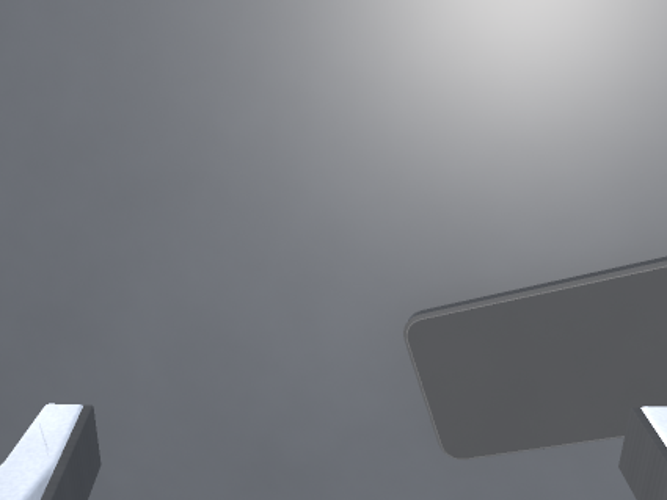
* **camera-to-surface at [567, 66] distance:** 0.30 meters
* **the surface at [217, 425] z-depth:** 0.39 meters
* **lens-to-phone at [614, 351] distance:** 0.32 meters
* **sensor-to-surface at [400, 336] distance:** 0.35 meters
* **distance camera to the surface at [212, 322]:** 0.37 meters
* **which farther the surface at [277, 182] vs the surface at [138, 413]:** the surface at [138, 413]
